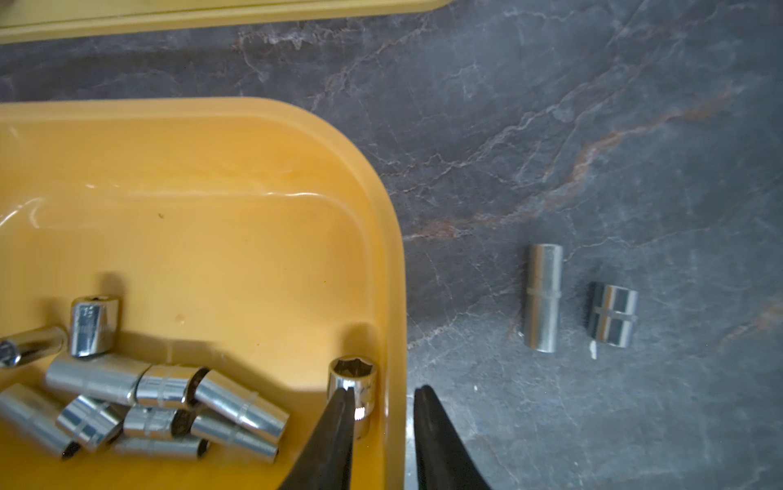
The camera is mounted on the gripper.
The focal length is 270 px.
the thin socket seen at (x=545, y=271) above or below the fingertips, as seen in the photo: above
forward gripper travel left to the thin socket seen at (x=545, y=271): 4.9 centimeters
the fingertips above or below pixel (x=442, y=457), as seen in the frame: above
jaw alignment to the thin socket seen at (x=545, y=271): 7.6 centimeters to the right, 1.9 centimeters up
